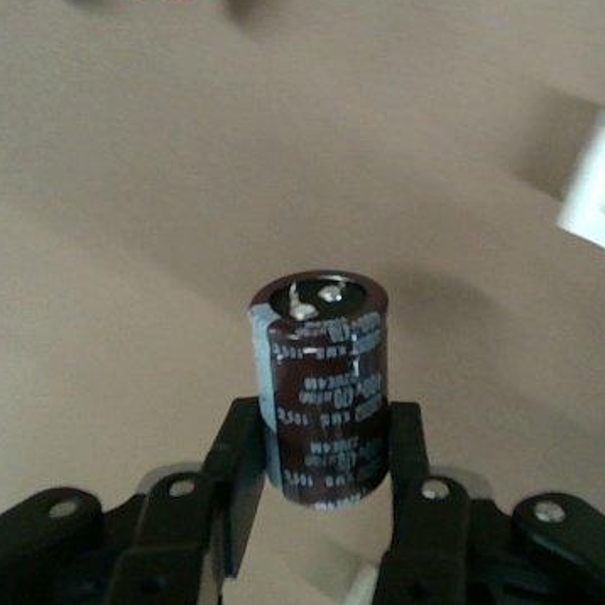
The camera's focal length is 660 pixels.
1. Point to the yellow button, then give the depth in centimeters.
Not in view
